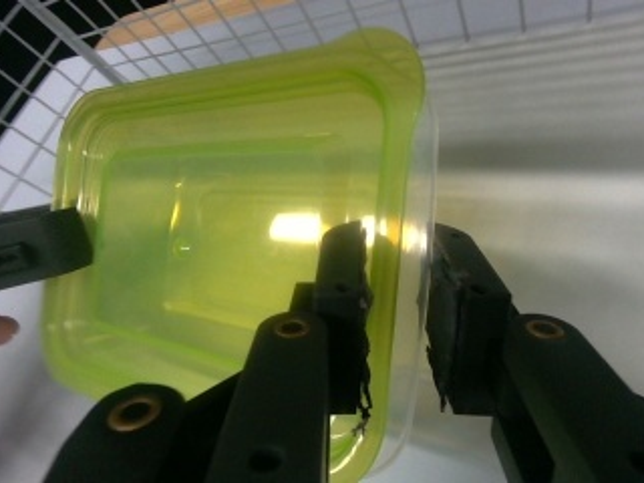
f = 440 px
I'd like the distance from the camera to the surface at column 127, row 351. Report lengths in cm.
17.9 cm.

Depth reading at the container at column 228, row 230 (cm)?
16.8 cm.

Please tell me the depth of the surface at column 498, row 353 as seen from the camera. Report lengths in cm.
7.2 cm.

What distance is the surface at column 7, row 278 from the camera at (cm)?
15.7 cm.

What depth would a depth sensor at the camera report for the surface at column 65, row 284 (cm)?
19.8 cm.

